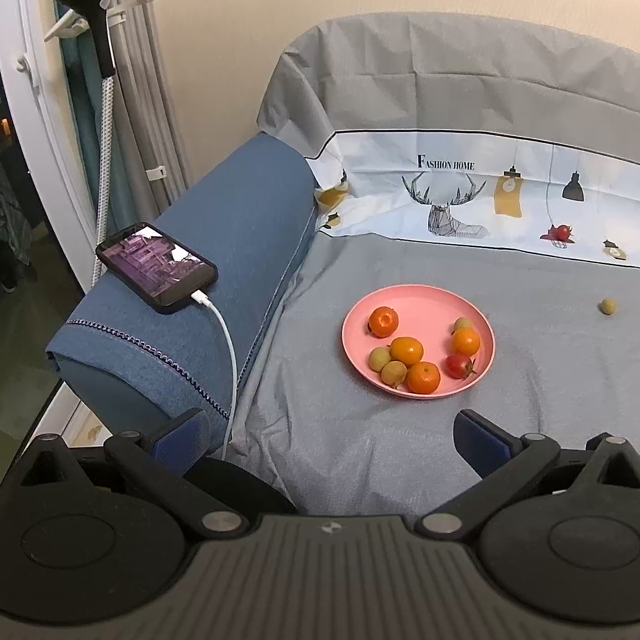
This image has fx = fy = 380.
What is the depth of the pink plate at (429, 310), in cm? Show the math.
Real span ≈ 20.1 cm
Opposite edges: (342, 341), (494, 341)
Span in the image = 494 − 342 = 152 px
Depth = focal length × real span / span in the image = 380 × 20.1 / 152 = 50.3 cm
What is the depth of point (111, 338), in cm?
30.2
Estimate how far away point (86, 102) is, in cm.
64.5
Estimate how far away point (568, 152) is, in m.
0.654
